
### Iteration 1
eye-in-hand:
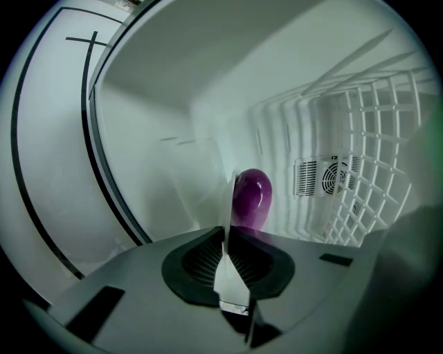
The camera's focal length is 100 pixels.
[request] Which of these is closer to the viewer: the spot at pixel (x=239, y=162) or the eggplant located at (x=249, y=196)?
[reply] eggplant located at (x=249, y=196)
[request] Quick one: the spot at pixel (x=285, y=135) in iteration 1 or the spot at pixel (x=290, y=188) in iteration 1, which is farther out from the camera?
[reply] spot at pixel (x=290, y=188) in iteration 1
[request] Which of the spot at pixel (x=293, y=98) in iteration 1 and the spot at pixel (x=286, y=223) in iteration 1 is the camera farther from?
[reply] spot at pixel (x=286, y=223) in iteration 1

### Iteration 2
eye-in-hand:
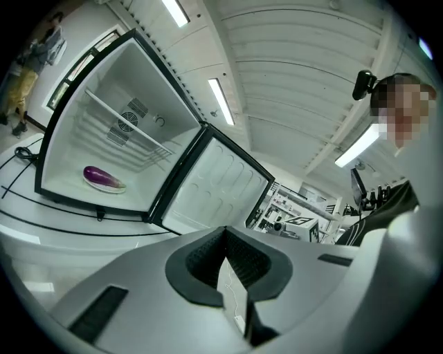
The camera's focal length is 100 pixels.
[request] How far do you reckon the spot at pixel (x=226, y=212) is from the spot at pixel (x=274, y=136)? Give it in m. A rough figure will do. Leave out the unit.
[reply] 2.69
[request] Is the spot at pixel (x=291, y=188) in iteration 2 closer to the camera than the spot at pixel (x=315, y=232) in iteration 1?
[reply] no
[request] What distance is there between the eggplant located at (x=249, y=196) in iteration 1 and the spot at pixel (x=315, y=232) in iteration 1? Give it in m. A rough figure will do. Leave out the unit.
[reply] 0.32
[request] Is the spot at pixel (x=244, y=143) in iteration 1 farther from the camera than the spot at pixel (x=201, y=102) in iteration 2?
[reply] no
